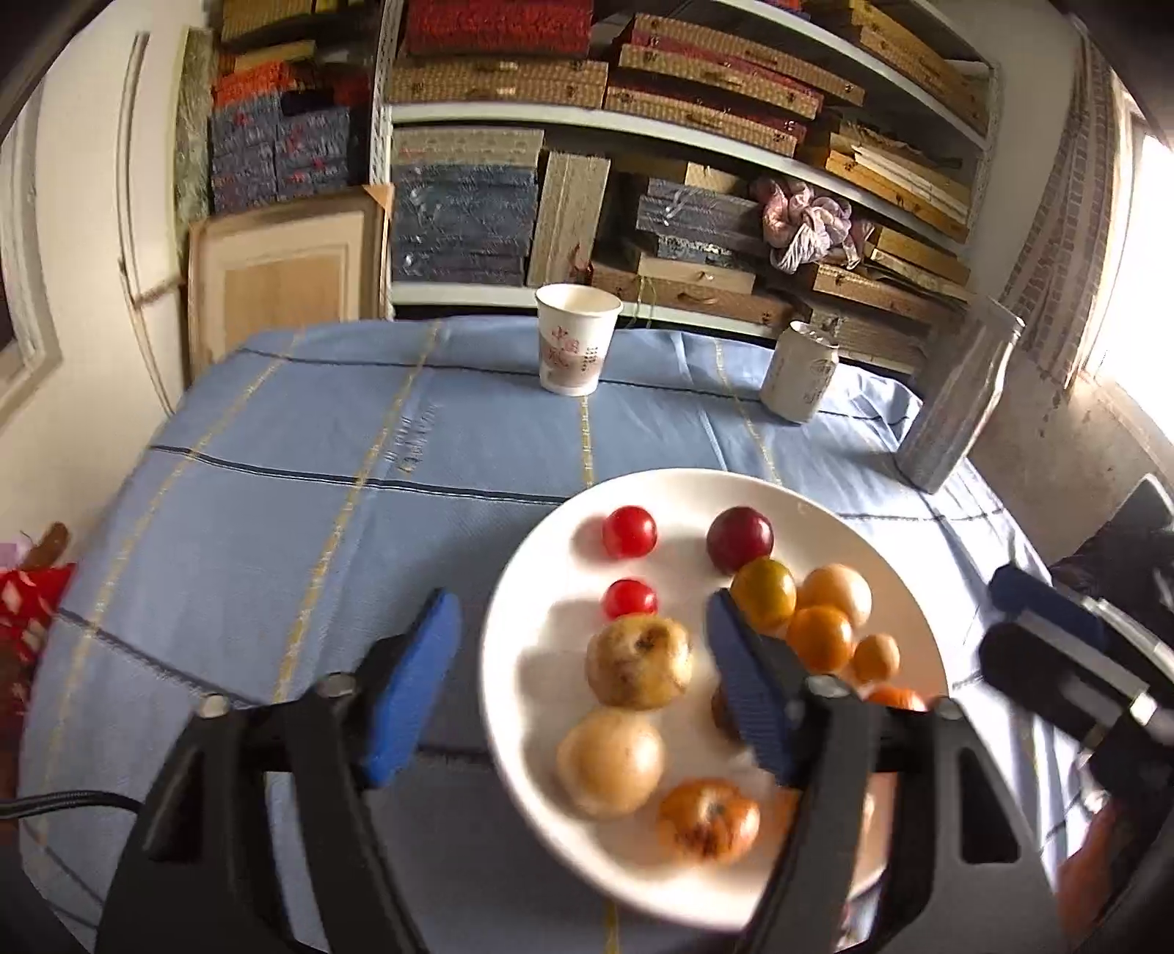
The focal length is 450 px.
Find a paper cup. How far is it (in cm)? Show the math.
Location: (577, 348)
Opposite edges: (538, 339), (612, 339)
Span in the image = 612 - 538 = 74 px
Real span ≈ 6.2 cm
Distance = focal length · real span / span in the image = 450 · 6.2 / 74 = 37.7 cm
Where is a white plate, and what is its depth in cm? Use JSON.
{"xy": [847, 537], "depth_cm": 25.9}
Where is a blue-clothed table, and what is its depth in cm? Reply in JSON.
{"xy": [293, 514], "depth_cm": 24.9}
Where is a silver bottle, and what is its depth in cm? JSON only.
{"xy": [958, 400], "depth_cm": 31.5}
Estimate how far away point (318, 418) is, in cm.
32.2
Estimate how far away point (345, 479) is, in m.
0.28
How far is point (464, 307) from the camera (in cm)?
119.0
